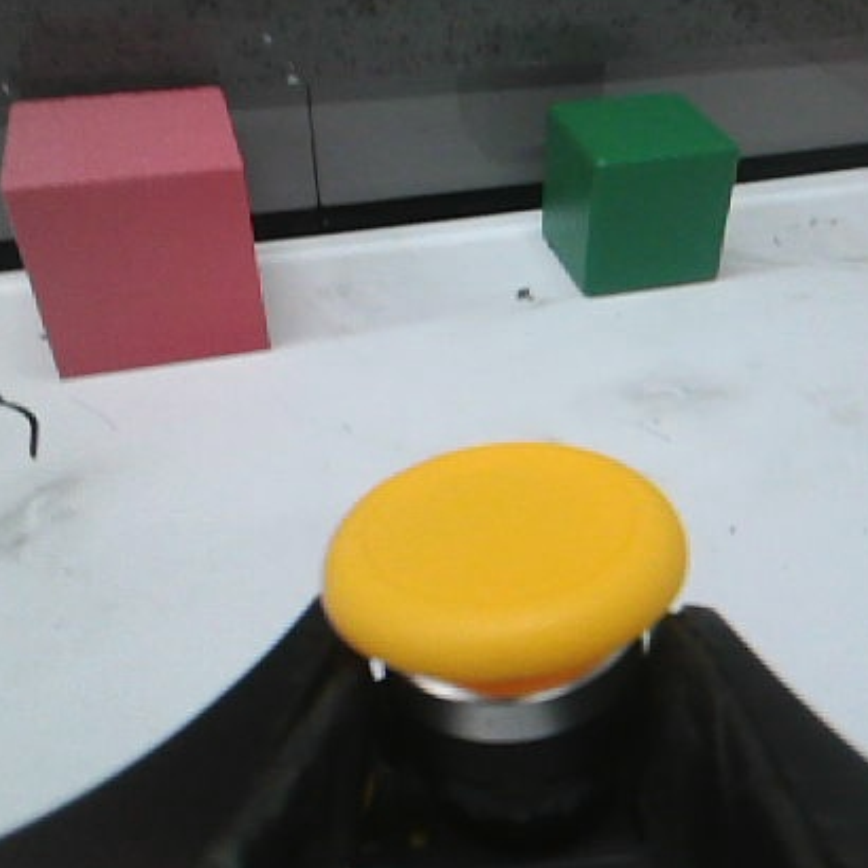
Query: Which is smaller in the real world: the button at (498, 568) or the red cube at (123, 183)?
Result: button
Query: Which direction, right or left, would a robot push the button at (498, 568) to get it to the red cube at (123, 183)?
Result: left
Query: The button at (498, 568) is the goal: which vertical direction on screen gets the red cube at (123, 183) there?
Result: down
